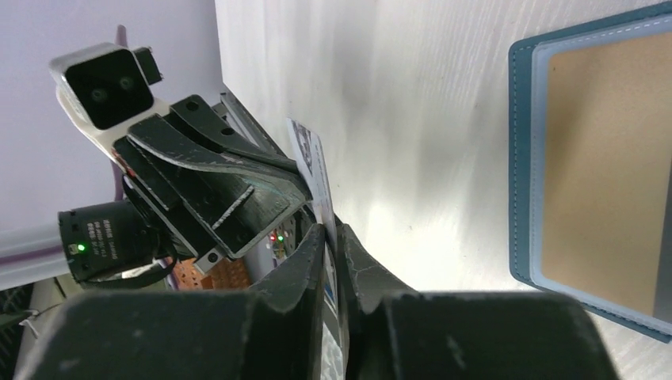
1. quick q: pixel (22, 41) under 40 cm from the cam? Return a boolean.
false
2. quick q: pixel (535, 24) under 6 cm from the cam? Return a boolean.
false
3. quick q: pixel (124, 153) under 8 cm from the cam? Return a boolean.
false
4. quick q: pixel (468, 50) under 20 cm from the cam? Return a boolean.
true
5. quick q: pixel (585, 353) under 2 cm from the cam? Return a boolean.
false
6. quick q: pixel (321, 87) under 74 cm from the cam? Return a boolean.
true
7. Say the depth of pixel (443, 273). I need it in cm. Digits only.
21.0
